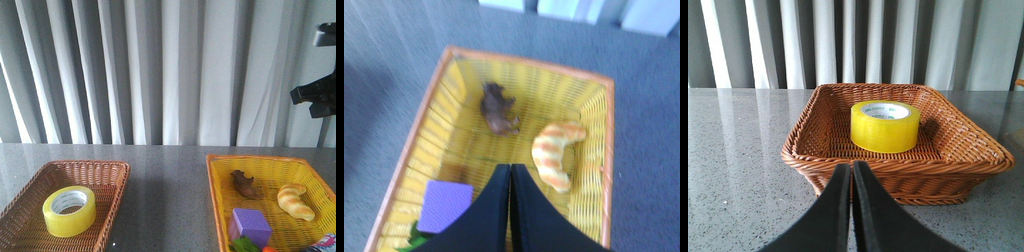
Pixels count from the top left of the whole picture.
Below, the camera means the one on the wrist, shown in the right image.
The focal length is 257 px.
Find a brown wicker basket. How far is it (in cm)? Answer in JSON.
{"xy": [898, 170], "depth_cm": 25.0}
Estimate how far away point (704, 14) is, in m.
0.690
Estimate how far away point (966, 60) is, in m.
0.788
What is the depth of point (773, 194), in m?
0.312
